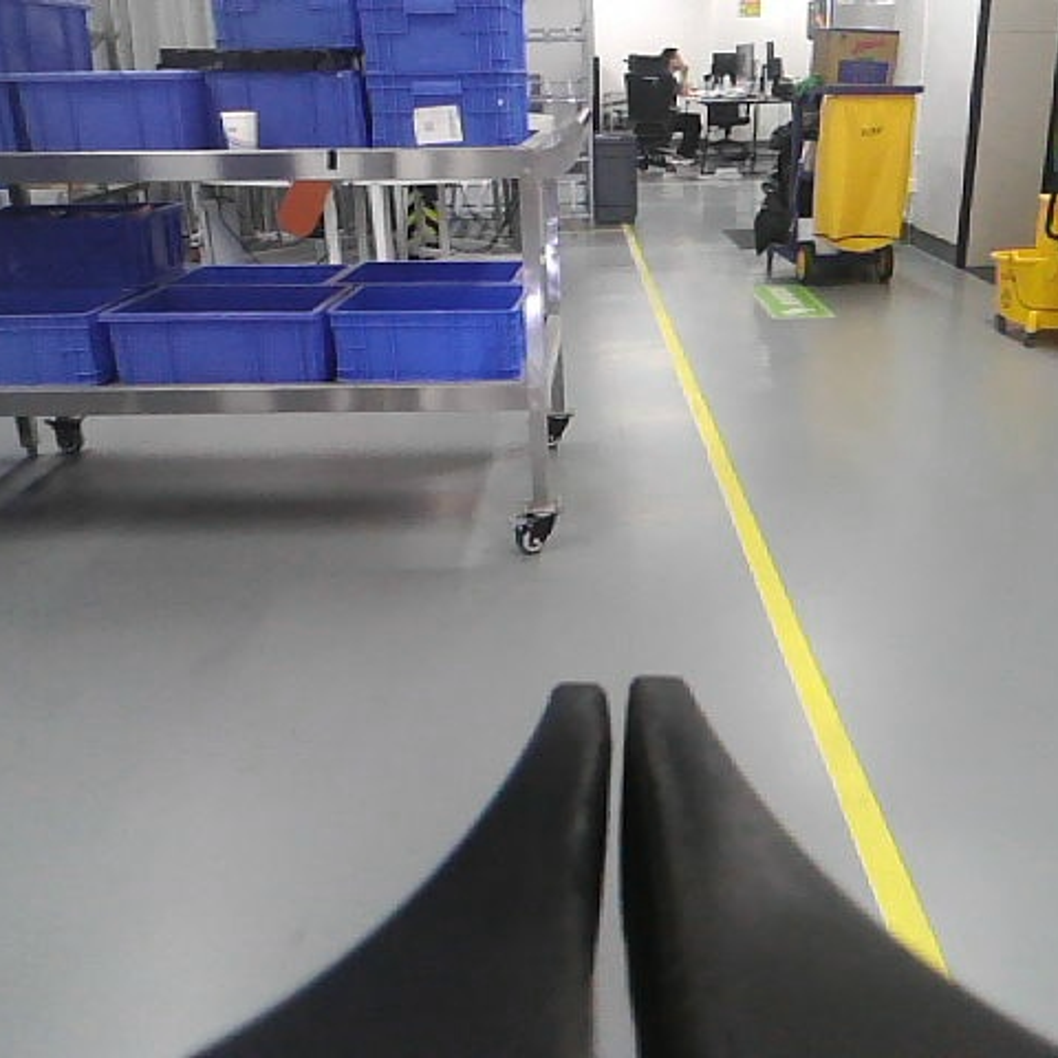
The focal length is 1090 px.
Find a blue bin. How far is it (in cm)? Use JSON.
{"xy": [435, 331], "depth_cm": 235.4}
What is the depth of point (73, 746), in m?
1.76
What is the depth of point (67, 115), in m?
2.21
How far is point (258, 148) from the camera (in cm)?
228.1
